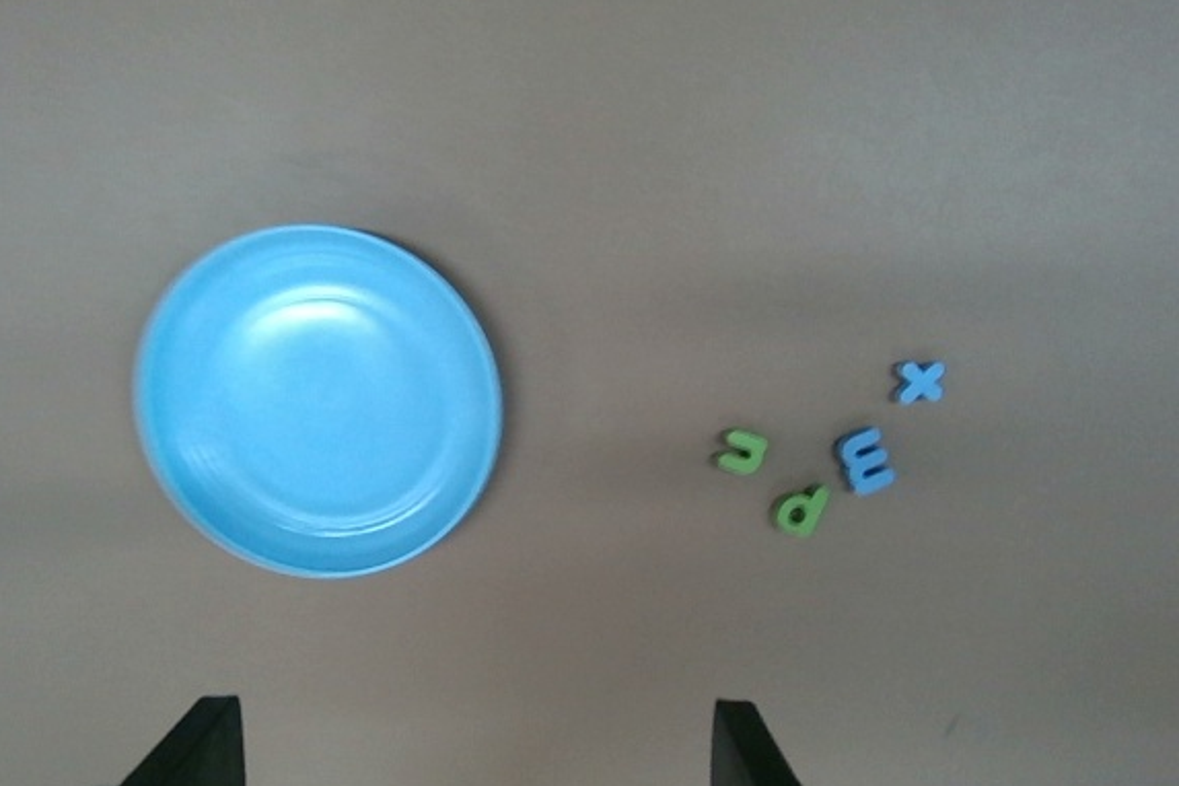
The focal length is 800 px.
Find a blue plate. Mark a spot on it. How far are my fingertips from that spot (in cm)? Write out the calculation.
Where the fingertips would meet: pixel (477, 744), depth ~ 16.4 cm
Blue plate: pixel (322, 398), depth ~ 45.9 cm
Ahead = object depth - fingertip depth = 45.9 - 16.4 = 29.5 cm
Right of the fingertips ~ -10.8 cm
Down from the fingertips ~ -8.8 cm
Total distance = sqrt(ahead**2 + right**2 + down**2) = sqrt(29.5**2 + (-10.8)**2 + (-8.8)**2) = 32.6 cm
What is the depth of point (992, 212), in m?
0.44
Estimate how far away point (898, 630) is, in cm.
50.4
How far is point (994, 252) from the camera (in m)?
0.45
